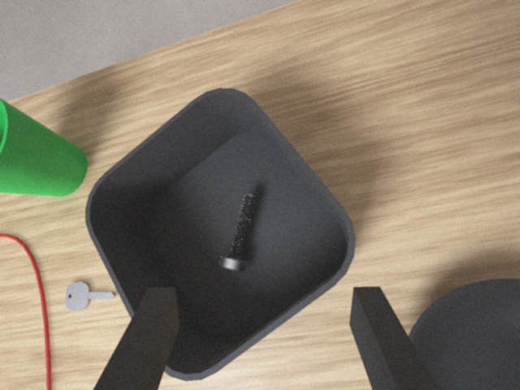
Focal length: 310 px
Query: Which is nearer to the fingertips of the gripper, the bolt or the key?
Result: The bolt
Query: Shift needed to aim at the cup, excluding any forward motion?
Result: Left: 7.9 inches, up: 0.2 inches
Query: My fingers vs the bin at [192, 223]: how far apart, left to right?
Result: Left: 2.6 inches
